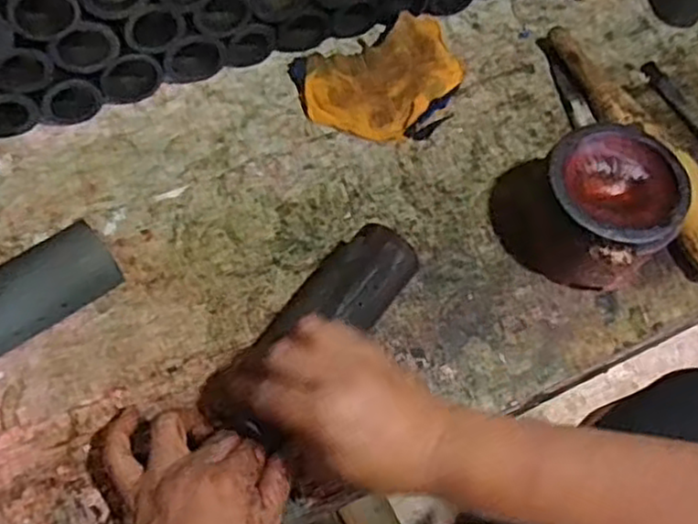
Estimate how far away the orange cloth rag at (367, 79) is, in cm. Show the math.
Opposite edges: (309, 120), (456, 56)
True size ~ 15.2 cm
Apparent size = sqrt((456 - 309)**2 + (120 - 56)**2) = 160 px
Focal length ~ 720 px
Distance = focal length * true size / apparent size = 720 * 15.2 / 160 = 68.4 cm
